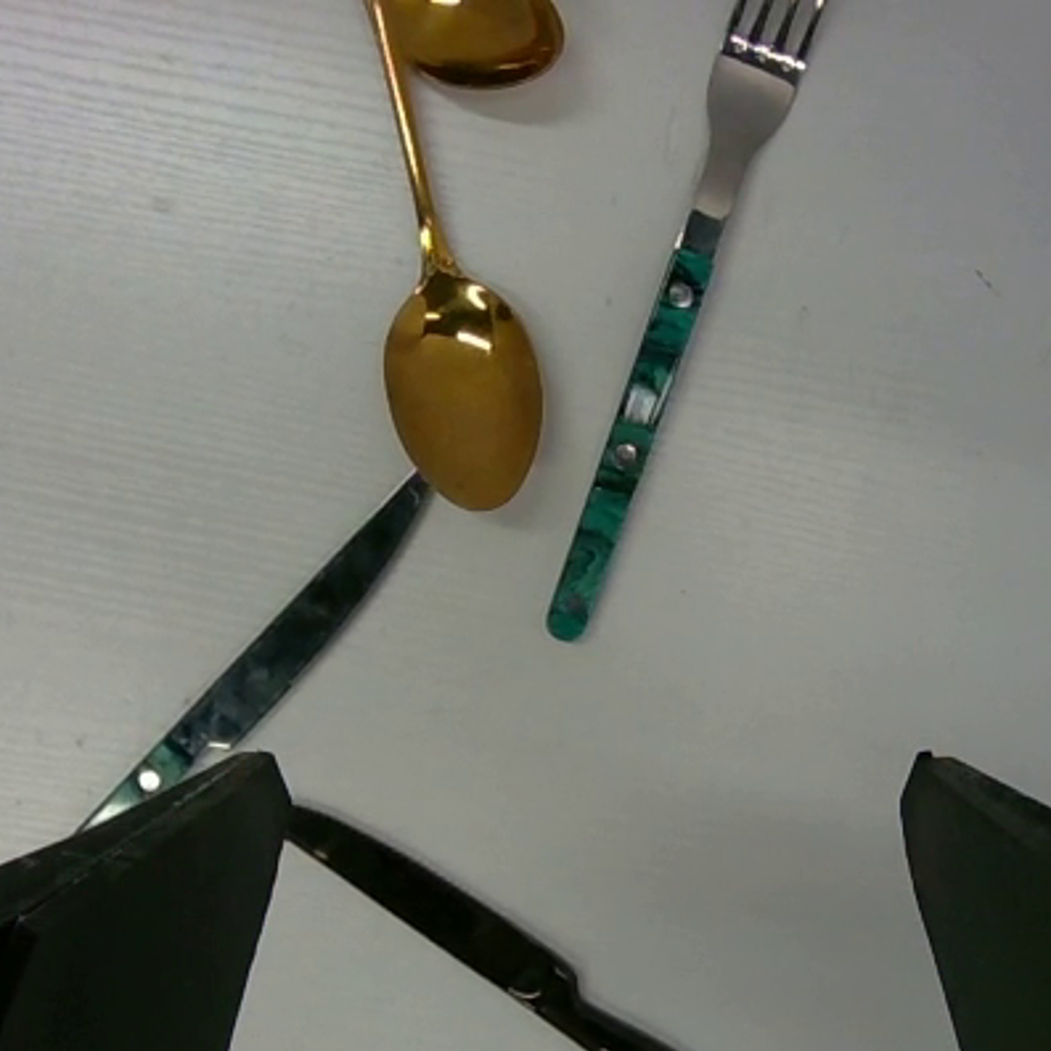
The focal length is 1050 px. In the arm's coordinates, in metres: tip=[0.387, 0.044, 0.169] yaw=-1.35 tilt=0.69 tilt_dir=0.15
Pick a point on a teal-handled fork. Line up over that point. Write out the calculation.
Teal-handled fork: at (623, 451)
Where the gripper would land: (566, 609)
Offset right in the picture: about 0.017 m
Offset up in the picture: about 0.045 m
Picture right, in the arm's axes = (cos(yaw), sin(yaw)) = (cos(-1.35), sin(-1.35)) = (0.219, -0.976)
Picture up, in the arm's axes = (-sin(yaw), cos(yaw)) = (0.976, 0.219)
Move = offset right * picture right + offset up * picture up = 0.017 * (0.219, -0.976) + 0.045 * (0.976, 0.219) = (0.048, -0.007) m
Target = tip + move = (0.387, 0.044) + (0.048, -0.007) = (0.435, 0.037) m
Length of the move = sqrt(0.048^2 + (-0.007)^2) = 0.049 m
Lined up to begin with (within 0.02 m)? 0.049 >= 0.02, so no
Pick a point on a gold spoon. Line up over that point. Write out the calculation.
Gold spoon: at (467, 395)
Where the gripper would land: (566, 609)
Offset right in the picture: about -0.025 m
Offset up in the picture: about 0.060 m
Picture right, in the arm's axes = (cos(yaw), sin(yaw)) = (cos(-1.35), sin(-1.35)) = (0.219, -0.976)
Picture up, in the arm's axes = (-sin(yaw), cos(yaw)) = (0.976, 0.219)
Move = offset right * picture right + offset up * picture up = -0.025 * (0.219, -0.976) + 0.060 * (0.976, 0.219) = (0.053, 0.038) m
Target = tip + move = (0.387, 0.044) + (0.053, 0.038) = (0.440, 0.082) m
Length of the move = sqrt(0.053^2 + 0.038^2) = 0.065 m
Lined up to begin with (within 0.02 m)? 0.065 >= 0.02, so no
